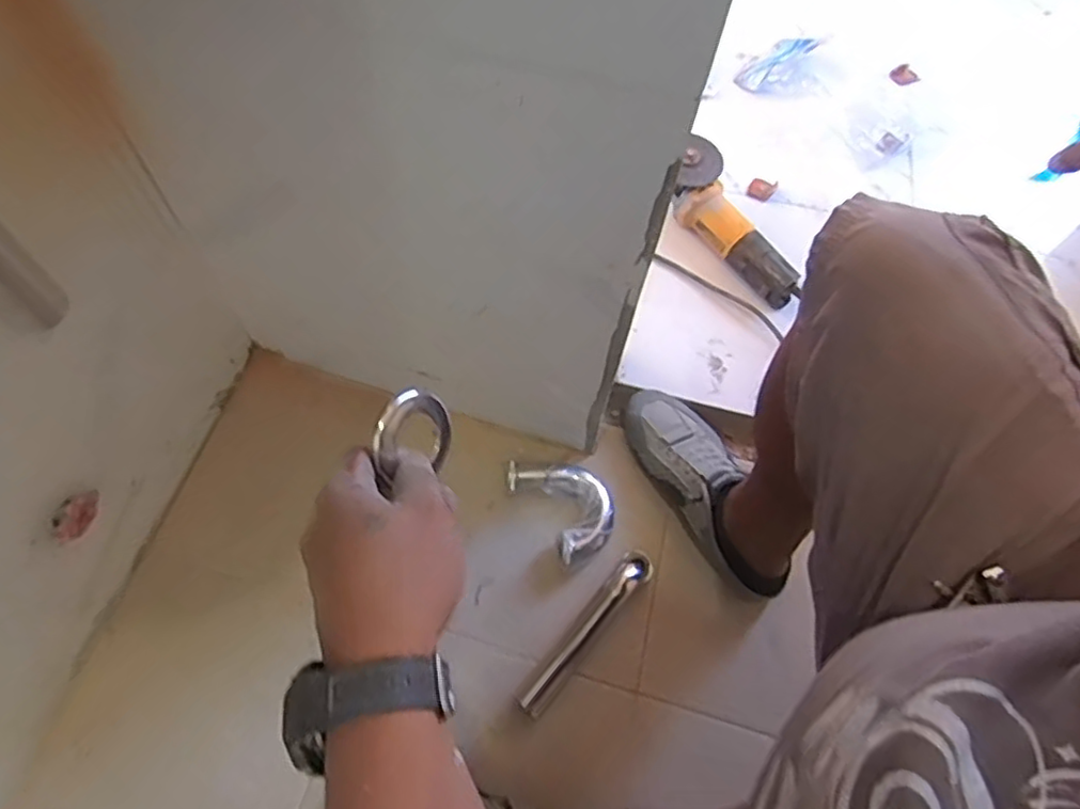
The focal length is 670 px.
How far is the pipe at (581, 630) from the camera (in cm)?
75.3
